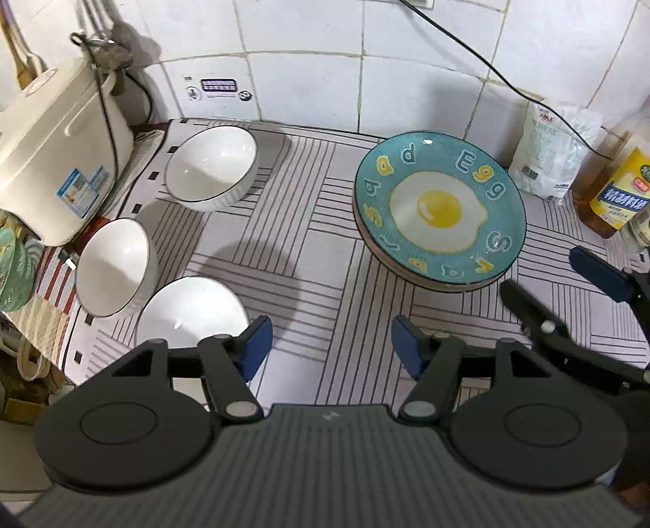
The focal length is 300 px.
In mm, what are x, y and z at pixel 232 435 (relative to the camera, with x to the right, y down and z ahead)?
(-20, 37, 54)

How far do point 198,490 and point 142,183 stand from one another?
1.300ft

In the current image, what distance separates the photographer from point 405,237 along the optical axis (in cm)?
29.0

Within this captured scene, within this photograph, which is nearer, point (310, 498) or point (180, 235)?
point (310, 498)

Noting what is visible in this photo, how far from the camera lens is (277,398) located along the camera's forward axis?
0.764 ft

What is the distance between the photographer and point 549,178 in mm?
289

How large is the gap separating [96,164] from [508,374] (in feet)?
1.456

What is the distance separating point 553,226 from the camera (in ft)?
0.956

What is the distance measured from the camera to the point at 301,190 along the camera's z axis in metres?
0.319

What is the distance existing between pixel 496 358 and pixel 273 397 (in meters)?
0.201

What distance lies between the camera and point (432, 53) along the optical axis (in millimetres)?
249

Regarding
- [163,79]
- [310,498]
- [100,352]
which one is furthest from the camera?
[163,79]

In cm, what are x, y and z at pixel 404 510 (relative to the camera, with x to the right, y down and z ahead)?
(1.3, 4.1, 3.6)

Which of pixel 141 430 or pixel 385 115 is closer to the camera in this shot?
pixel 141 430

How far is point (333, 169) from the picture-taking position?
33.1cm

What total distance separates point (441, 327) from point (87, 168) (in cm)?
44.5

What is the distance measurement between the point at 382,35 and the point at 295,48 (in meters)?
0.102

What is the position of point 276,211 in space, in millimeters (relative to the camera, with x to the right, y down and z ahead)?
(-53, -52, 309)

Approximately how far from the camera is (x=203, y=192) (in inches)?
12.57

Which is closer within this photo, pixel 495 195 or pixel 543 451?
pixel 543 451

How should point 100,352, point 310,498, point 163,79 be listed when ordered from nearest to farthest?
point 310,498 < point 100,352 < point 163,79

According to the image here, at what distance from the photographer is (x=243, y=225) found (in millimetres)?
304

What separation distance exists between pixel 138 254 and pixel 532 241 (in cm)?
43.9
